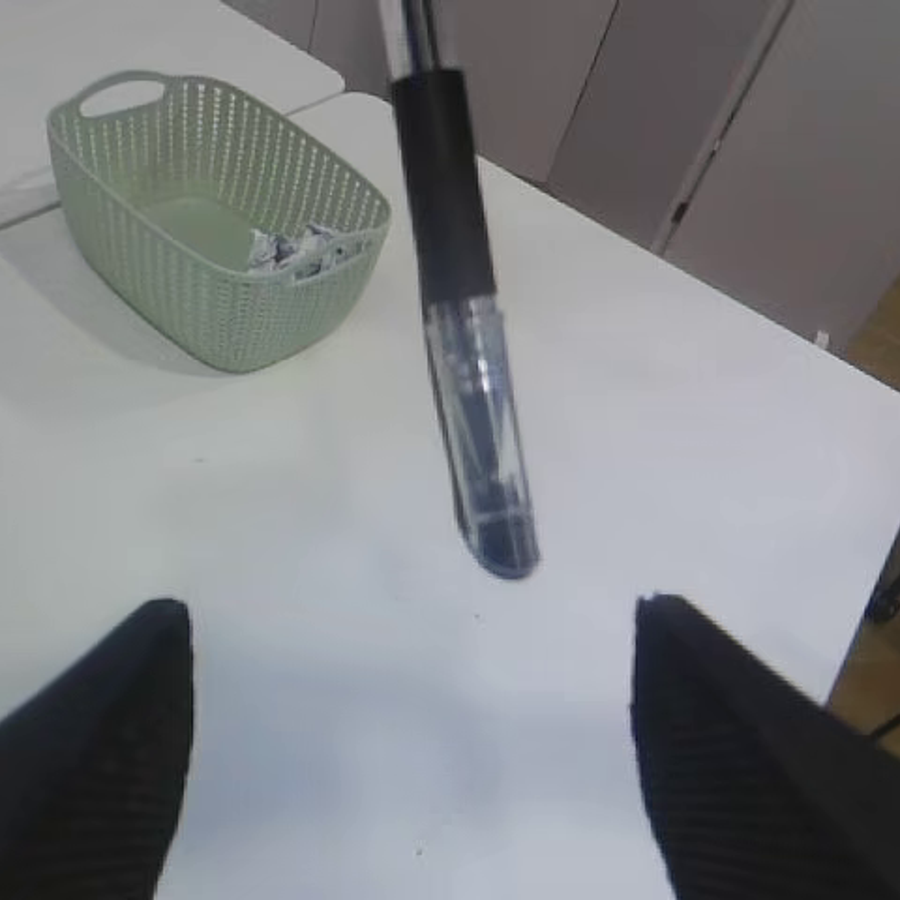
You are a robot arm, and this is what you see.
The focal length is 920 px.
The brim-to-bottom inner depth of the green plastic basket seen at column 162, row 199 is 88 millimeters.
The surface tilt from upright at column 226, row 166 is 12°.
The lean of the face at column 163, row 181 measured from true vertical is 17°.
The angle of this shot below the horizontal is 45°.
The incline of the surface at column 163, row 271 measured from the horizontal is 84°.
